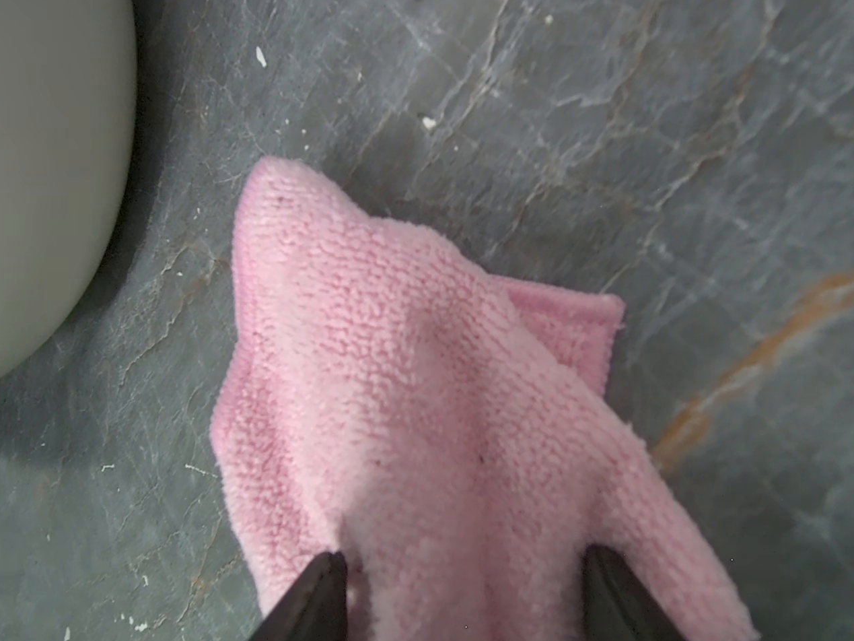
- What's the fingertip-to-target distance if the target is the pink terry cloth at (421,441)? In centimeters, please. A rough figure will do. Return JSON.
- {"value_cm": 3}
